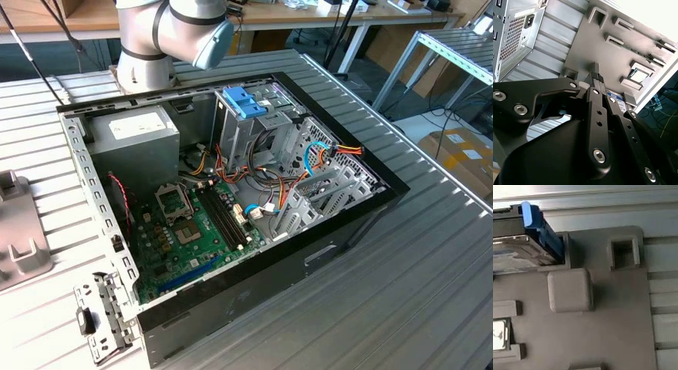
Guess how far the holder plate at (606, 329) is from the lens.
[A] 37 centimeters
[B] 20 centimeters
[A] 37 centimeters
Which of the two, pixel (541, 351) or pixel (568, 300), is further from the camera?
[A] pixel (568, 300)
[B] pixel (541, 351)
[B] pixel (541, 351)
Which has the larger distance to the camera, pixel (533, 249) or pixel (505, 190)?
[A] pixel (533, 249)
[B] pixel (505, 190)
[B] pixel (505, 190)
